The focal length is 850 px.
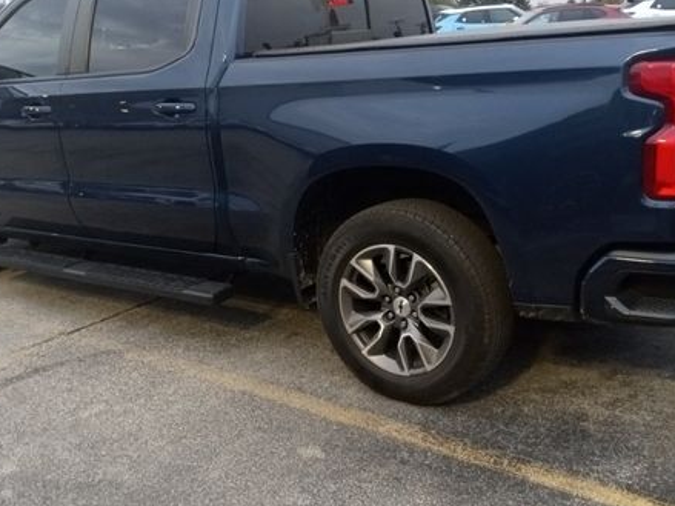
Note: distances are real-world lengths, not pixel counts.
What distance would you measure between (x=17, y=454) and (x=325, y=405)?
4.18 ft

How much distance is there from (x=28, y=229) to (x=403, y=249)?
104 inches

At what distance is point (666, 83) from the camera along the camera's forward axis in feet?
9.03

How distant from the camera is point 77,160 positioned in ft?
14.7

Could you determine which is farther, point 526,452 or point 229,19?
point 229,19

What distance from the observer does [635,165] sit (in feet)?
9.31

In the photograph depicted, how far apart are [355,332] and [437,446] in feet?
2.14

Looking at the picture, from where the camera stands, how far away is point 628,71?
278 centimetres

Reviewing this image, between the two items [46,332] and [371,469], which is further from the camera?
[46,332]

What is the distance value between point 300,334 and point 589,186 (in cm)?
207

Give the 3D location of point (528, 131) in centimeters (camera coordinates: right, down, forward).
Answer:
(67, -43, 299)

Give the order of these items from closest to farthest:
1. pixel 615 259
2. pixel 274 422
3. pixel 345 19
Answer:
pixel 615 259 → pixel 274 422 → pixel 345 19

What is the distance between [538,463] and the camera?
10.4 feet

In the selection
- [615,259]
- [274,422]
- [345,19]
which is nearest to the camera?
[615,259]

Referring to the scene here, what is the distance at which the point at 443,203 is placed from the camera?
349 centimetres

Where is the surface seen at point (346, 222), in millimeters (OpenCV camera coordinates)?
(40, -132, 3642)

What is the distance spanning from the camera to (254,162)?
3.77 meters

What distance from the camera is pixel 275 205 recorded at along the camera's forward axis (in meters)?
3.77

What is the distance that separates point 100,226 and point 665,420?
2967 millimetres

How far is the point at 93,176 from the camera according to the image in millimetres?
4454

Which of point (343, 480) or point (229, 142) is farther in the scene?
point (229, 142)

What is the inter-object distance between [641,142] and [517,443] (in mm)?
1256

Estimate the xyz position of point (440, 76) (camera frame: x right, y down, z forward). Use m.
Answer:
(0.38, -0.66, 3.16)
